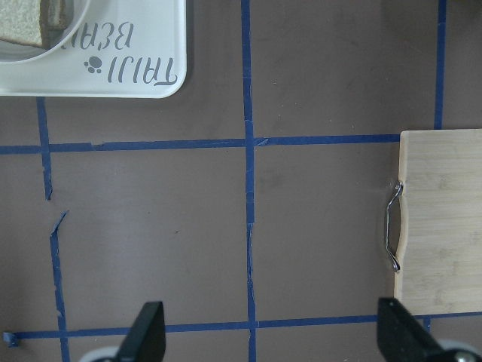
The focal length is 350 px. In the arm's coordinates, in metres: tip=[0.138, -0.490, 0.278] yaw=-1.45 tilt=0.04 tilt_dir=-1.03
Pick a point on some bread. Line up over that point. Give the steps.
Bread: at (24, 18)
Where the gripper would land: (243, 211)
Gap right in the picture ≈ -0.231 m
Gap up in the picture ≈ 0.217 m
Picture right, in the arm's axes = (cos(yaw), sin(yaw)) = (cos(-1.45), sin(-1.45)) = (0.121, -0.993)
Picture up, in the arm's axes = (-sin(yaw), cos(yaw)) = (0.993, 0.121)
Move = gap right * picture right + gap up * picture up = -0.231 * (0.121, -0.993) + 0.217 * (0.993, 0.121) = (0.188, 0.256) m
Goal = tip + move = (0.138, -0.490) + (0.188, 0.256) = (0.326, -0.234) m
Length of the move = sqrt(0.188^2 + 0.256^2) = 0.318 m
Lined up before the move (within 0.02 m)? 0.318 >= 0.02, so no
